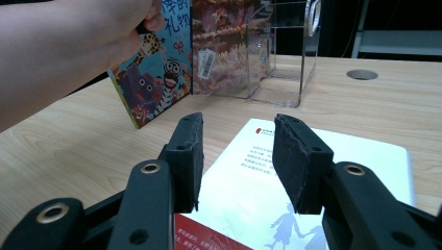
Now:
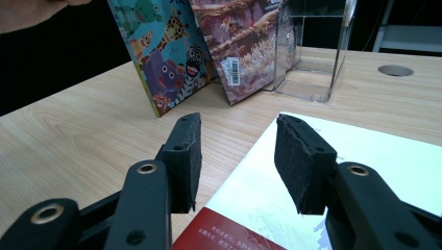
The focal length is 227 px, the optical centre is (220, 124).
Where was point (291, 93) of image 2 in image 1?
[265, 99]
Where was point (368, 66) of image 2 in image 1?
[337, 71]
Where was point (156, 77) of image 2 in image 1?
[134, 90]
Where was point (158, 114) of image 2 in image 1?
[138, 125]
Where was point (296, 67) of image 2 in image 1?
[271, 74]
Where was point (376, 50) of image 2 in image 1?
[355, 54]
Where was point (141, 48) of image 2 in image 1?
[117, 64]
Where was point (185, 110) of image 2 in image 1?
[164, 121]
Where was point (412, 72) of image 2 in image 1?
[377, 75]
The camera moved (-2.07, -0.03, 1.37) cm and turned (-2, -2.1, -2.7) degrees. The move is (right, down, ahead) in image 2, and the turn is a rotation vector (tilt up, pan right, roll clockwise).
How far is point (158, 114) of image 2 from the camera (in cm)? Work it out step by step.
Same point in image 1: (138, 125)
Lens distortion: small
With the camera's turn undone = (138, 125) rotated by (2, 2.1, 2.7) degrees = (147, 113)
Parallax in x = 147 − 158 = -11 px
Pixels from centre = 147 − 220 = -73 px
Depth = (focal length × move right − pixels from centre × move ahead) ÷ parallax = (227 × (-2.07) − (-73) × 1.37) ÷ (-11) = (-469.89 − (-100.01)) ÷ (-11) = -369.88 ÷ (-11) = 33.6 cm
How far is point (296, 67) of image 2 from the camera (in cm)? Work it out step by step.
Same point in image 1: (271, 74)
Lens distortion: small
With the camera's turn undone = (271, 74) rotated by (2, 2.1, 2.7) degrees = (283, 68)
Parallax in x = 283 − 296 = -13 px
Pixels from centre = 283 − 220 = 63 px
Depth = (focal length × move right − pixels from centre × move ahead) ÷ parallax = (227 × (-2.07) − 63 × 1.37) ÷ (-13) = (-469.89 − 86.31) ÷ (-13) = -556.2 ÷ (-13) = 42.8 cm
